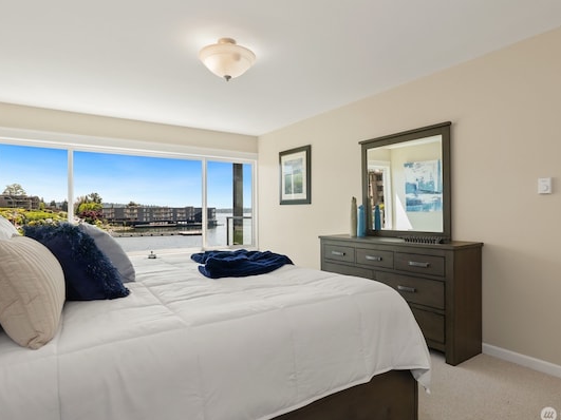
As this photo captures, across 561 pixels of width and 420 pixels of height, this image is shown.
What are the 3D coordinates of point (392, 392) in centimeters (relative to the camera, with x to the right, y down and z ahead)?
(55, 89, 173)

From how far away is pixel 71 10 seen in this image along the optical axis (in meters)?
2.24

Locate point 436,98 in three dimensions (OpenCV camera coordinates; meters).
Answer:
(1.45, -1.04, 3.27)

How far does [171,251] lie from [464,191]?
4.05 m

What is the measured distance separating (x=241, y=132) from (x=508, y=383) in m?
4.61

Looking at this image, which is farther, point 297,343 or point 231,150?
point 231,150

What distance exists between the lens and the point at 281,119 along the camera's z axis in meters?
4.92

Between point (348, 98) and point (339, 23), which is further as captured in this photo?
point (348, 98)

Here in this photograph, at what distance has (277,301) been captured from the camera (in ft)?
5.17

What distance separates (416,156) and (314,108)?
4.99 ft

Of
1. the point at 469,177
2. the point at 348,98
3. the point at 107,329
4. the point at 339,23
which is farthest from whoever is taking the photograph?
the point at 348,98

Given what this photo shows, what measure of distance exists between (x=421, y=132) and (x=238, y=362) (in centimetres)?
289

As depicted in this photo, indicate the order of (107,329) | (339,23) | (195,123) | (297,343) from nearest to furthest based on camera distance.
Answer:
(107,329), (297,343), (339,23), (195,123)

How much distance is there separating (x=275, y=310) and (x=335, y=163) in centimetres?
319

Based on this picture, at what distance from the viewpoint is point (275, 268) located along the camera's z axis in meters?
2.38

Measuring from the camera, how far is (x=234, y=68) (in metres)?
2.67

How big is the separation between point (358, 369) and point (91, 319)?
1135mm

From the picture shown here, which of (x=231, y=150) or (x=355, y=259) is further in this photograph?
(x=231, y=150)

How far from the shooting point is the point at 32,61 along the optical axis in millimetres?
2983

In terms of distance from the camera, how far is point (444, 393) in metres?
2.28

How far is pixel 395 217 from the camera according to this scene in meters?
3.62

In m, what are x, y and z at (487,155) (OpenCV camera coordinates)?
(1.71, -0.45, 2.92)

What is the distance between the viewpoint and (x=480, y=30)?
8.23 ft
